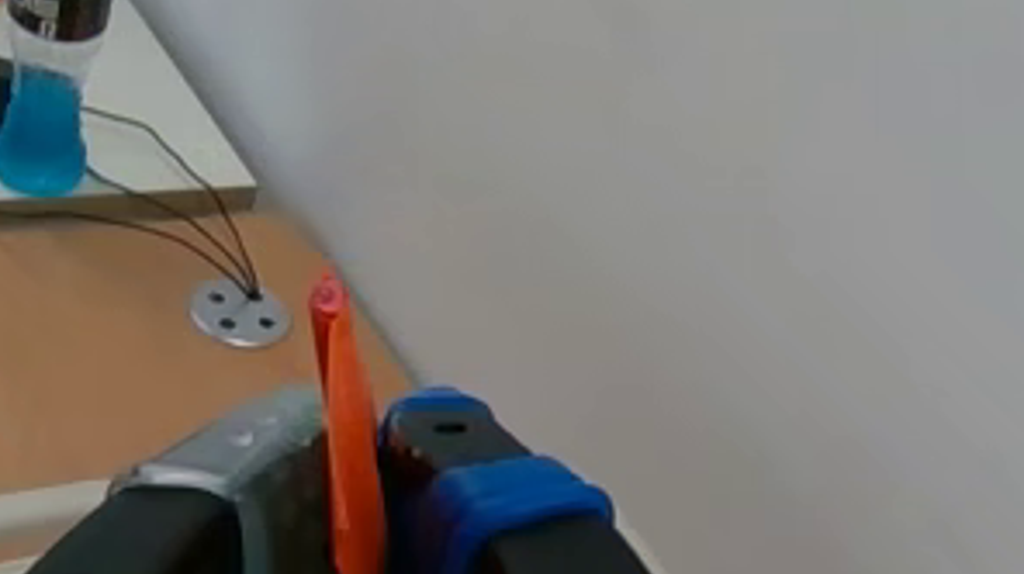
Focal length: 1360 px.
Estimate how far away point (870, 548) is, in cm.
70.3
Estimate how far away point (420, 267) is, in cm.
98.4
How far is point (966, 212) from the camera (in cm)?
62.8
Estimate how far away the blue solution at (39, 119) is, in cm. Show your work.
Actual span ≈ 9.0 cm
Opposite edges: (39, 70), (39, 195)
Span in pixels = 195 - 70 = 125 px
Depth = focal length * actual span / span in pixels = 1360 * 9.0 / 125 = 97.9 cm
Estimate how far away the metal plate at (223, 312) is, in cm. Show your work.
Actual span ≈ 7.2 cm
Opposite edges: (193, 303), (290, 329)
Span in pixels = sqrt((290 - 193)^2 + (329 - 303)^2) = 100 px
Depth = focal length * actual span / span in pixels = 1360 * 7.2 / 100 = 97.9 cm
